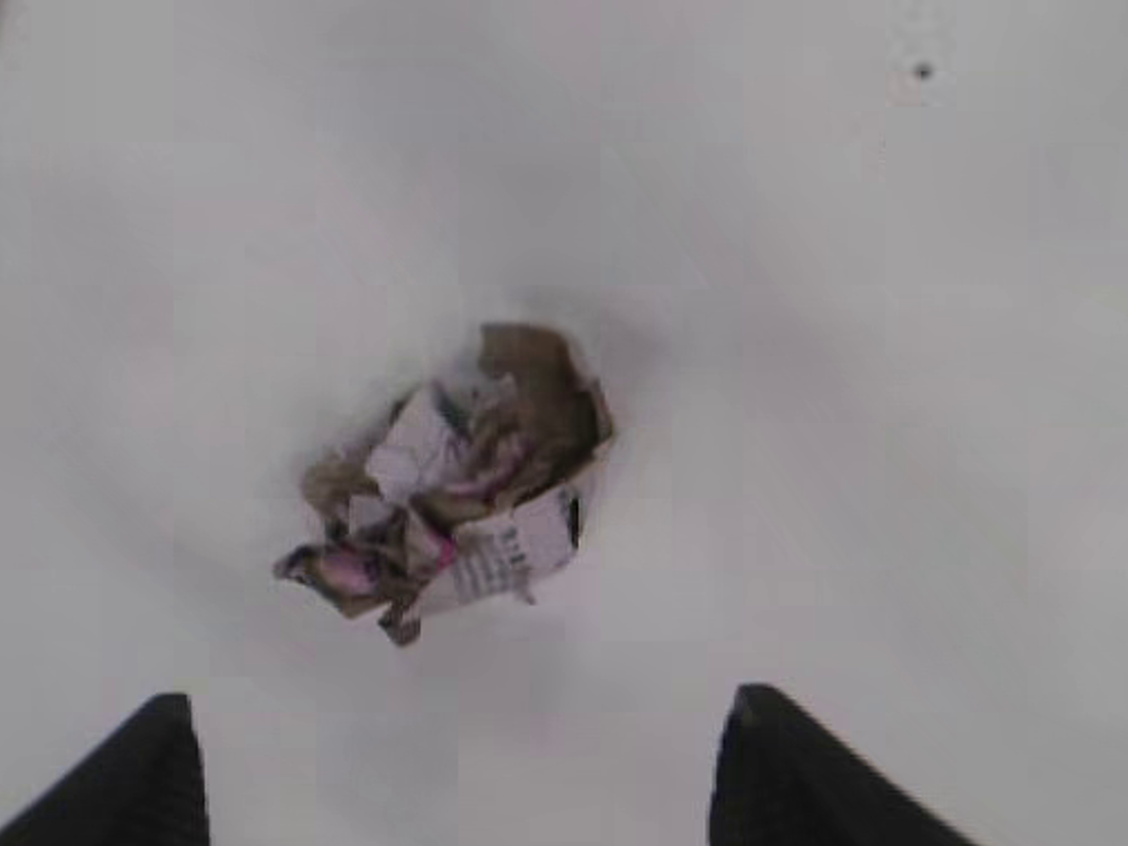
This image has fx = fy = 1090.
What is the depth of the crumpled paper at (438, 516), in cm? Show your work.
Actual size ≈ 5.3 cm
Edges: (332, 604), (599, 385)
Size in the image = √((599 - 332)² + (604 - 385)²) = 345 px
Depth = focal length · actual size / size in the image = 1090 · 5.3 / 345 = 16.7 cm
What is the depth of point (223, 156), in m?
0.162
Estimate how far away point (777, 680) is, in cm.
19.2
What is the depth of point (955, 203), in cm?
16.4
